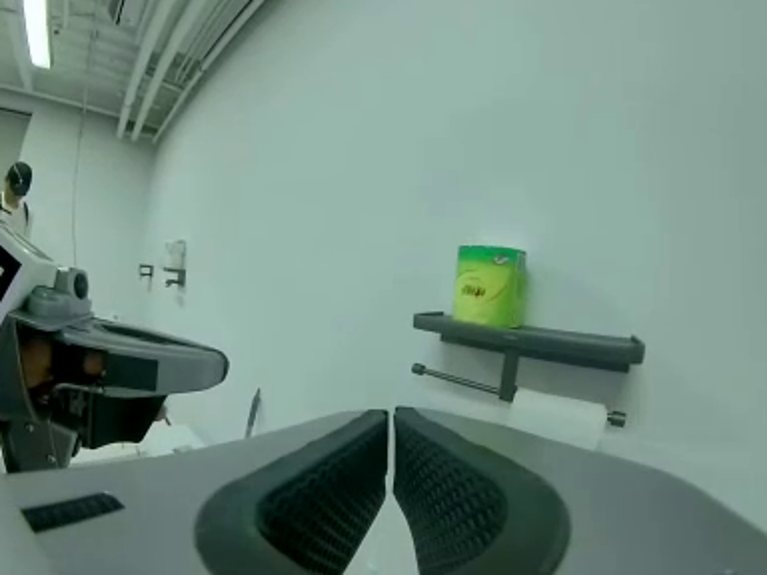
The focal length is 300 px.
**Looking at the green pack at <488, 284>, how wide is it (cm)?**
9.4 centimetres.

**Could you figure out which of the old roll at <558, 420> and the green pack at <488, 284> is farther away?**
The green pack.

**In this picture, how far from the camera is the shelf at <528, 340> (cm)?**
31.8 centimetres.

